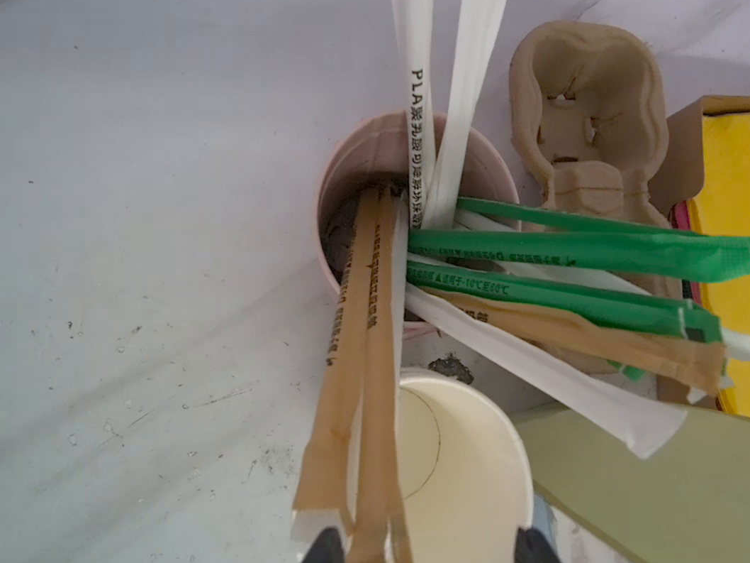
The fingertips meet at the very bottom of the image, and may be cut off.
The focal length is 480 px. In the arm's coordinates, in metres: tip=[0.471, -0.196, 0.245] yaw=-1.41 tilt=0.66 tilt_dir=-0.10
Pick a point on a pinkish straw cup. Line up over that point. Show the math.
Pinkish straw cup: pixel (349, 167)
Going straight down, the gripper lands at: (418, 538)
Gap right in the image ~ -0.014 m
Gap up in the image ~ 0.126 m
Image right, in the arm's axes = (cos(yaw), sin(yaw)) = (cos(-1.41), sin(-1.41)) = (0.160, -0.987)
Image up, in the arm's axes = (-sin(yaw), cos(yaw)) = (0.987, 0.160)
Move = gap right * image right + gap up * image up = -0.014 * (0.160, -0.987) + 0.126 * (0.987, 0.160) = (0.122, 0.034) m
Goal = tip + move = (0.471, -0.196) + (0.122, 0.034) = (0.593, -0.162) m
Distance to move = sqrt(0.122**2 + 0.034**2) = 0.127 m
Lined up to begin with (within 0.02 m)? 0.127 >= 0.02, so no
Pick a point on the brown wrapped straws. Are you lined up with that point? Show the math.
Brown wrapped straws: pixel (356, 383)
Going straight down, the gripper lands at: (418, 538)
Gap right in the image ~ -0.013 m
Gap up in the image ~ 0.032 m
Image right, in the arm's axes = (cos(yaw), sin(yaw)) = (cos(-1.41), sin(-1.41)) = (0.160, -0.987)
Image up, in the arm's axes = (-sin(yaw), cos(yaw)) = (0.987, 0.160)
Move = gap right * image right + gap up * image up = -0.013 * (0.160, -0.987) + 0.032 * (0.987, 0.160) = (0.030, 0.018) m
Goal = tip + move = (0.471, -0.196) + (0.030, 0.018) = (0.501, -0.178) m
Distance to move = sqrt(0.030**2 + 0.018**2) = 0.035 m
Lined up (within 0.02 m)? 0.035 >= 0.02, so no
